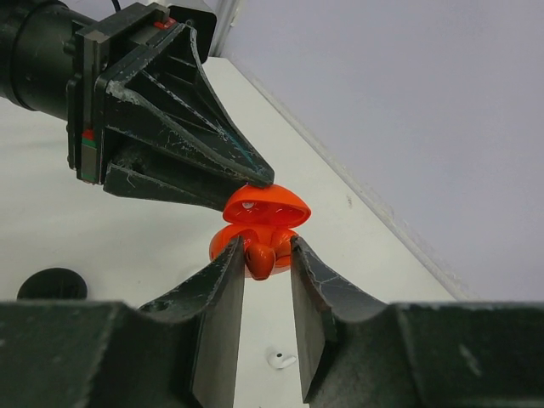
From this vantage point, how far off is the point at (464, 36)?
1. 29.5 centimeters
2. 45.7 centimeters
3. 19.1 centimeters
2.
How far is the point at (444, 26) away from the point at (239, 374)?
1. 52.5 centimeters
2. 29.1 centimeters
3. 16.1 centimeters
1.
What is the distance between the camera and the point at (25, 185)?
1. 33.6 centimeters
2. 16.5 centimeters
1.
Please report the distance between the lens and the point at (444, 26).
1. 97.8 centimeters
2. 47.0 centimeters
2.
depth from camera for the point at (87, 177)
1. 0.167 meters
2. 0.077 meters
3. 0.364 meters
1.
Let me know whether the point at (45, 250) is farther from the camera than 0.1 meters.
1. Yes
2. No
1.
